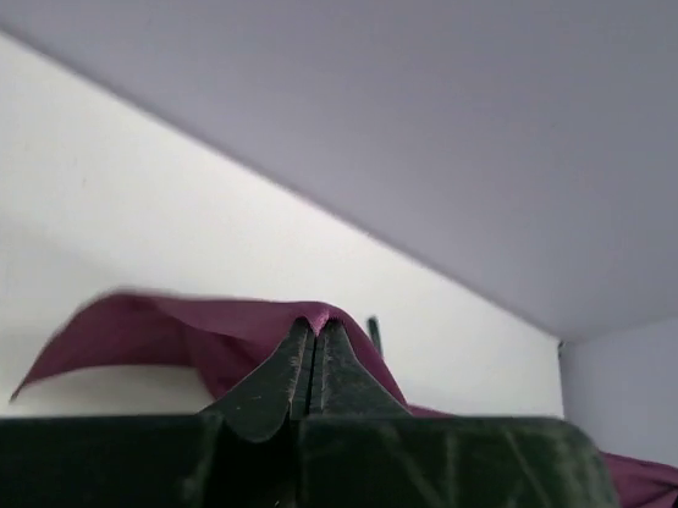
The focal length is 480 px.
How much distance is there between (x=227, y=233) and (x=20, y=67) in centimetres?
29.1

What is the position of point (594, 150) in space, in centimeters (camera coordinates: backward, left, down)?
(-60.7, -32.3, -13.0)

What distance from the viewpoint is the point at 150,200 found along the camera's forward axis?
0.569 m

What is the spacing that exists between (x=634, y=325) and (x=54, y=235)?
99.5 cm

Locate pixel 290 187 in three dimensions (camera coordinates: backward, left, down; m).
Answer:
(-0.714, 0.073, -0.098)

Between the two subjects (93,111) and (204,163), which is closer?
(93,111)

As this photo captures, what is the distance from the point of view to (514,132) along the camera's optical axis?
0.605 meters

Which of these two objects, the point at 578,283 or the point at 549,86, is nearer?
the point at 549,86

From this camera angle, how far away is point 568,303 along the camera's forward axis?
908mm

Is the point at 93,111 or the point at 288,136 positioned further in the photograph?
the point at 288,136

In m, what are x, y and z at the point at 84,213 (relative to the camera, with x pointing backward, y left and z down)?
(-0.520, 0.277, -0.044)

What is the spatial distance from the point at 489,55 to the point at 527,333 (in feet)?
1.886

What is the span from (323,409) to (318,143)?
0.627 metres

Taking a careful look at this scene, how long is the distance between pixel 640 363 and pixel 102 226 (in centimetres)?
94.5

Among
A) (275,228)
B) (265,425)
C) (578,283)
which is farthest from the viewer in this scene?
(578,283)

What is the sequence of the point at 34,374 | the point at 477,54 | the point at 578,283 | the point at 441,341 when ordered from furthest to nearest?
1. the point at 578,283
2. the point at 441,341
3. the point at 477,54
4. the point at 34,374

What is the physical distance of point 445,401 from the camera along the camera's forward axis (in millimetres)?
728

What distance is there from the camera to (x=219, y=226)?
611mm

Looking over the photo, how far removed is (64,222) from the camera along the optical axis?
0.503 m

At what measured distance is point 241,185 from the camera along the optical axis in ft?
2.145

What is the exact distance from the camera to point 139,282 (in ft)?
1.727

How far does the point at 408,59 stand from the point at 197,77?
10.52 inches

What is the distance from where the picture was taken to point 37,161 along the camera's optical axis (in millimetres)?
511
